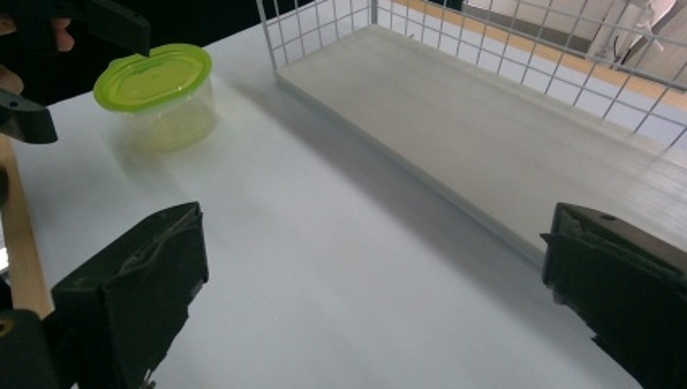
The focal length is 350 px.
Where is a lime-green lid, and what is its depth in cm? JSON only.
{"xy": [141, 81], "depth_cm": 31.2}
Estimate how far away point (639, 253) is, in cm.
6.6
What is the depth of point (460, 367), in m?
0.199
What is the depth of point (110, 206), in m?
0.299
